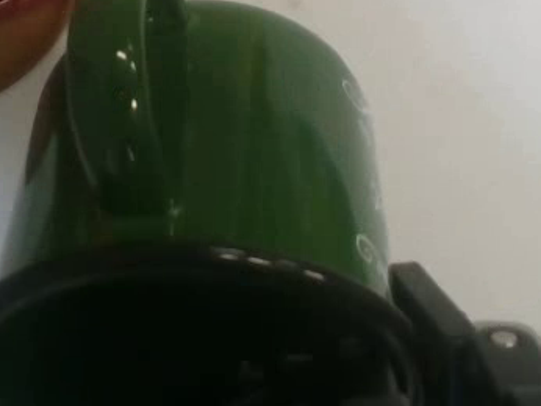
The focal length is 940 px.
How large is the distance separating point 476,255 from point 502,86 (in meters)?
0.06

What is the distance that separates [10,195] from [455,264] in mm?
172

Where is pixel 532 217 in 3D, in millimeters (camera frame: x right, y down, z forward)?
(95, 5, 353)

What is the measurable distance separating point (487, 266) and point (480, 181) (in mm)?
32

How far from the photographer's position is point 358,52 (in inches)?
13.58

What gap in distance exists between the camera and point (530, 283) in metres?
0.36

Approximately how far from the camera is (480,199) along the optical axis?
0.35 m

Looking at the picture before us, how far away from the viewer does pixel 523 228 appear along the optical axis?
13.94 inches

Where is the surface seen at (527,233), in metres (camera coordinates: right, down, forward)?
(0.094, 0.011, 0.354)

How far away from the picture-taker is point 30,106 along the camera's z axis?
356 mm

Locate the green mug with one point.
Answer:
(244, 146)

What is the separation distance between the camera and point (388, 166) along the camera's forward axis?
0.35m

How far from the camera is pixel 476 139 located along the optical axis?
0.35 m

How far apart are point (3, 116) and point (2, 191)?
30 millimetres

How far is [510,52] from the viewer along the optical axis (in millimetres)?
342
